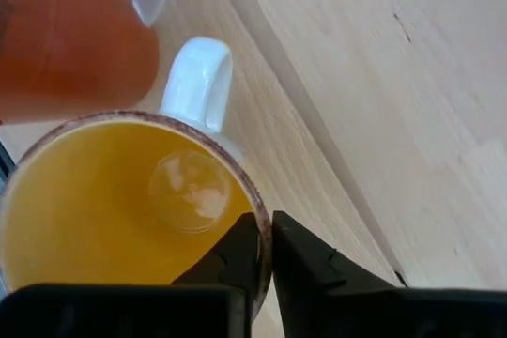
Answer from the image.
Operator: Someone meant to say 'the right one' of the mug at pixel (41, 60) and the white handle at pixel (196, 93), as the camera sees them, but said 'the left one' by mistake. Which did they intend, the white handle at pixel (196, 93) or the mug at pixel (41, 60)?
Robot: the white handle
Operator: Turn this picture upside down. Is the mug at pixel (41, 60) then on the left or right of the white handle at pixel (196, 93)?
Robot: right
